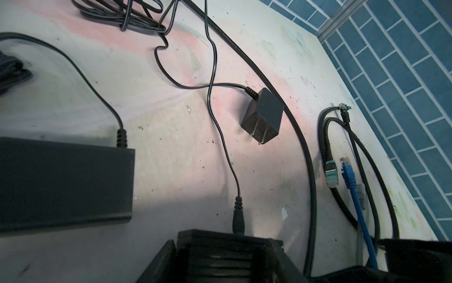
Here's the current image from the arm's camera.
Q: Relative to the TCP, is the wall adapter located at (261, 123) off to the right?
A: yes
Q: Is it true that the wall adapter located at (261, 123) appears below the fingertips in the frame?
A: No.
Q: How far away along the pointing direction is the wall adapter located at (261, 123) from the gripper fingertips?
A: 101 millimetres or so.
